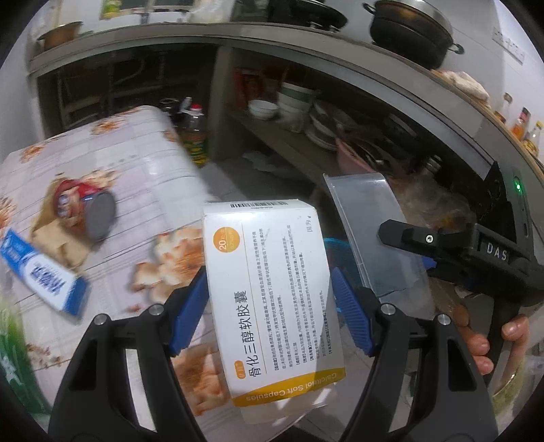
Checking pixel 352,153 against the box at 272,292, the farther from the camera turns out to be pixel 352,153.
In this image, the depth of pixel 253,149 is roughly 1275 millimeters.
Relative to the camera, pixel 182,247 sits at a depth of 236 millimeters.
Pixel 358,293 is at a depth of 91 millimeters.
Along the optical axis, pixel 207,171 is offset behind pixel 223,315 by 1003 millimeters.
